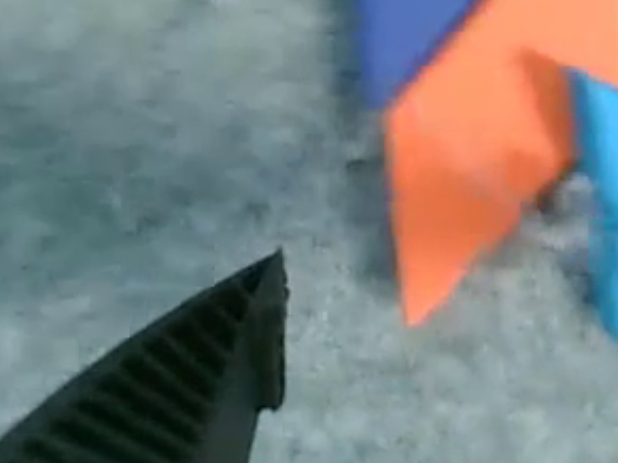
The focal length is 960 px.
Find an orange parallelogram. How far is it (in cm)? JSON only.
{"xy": [478, 134], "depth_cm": 13.9}
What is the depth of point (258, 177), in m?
0.157
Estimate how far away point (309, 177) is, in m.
0.155
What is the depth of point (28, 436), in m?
0.092
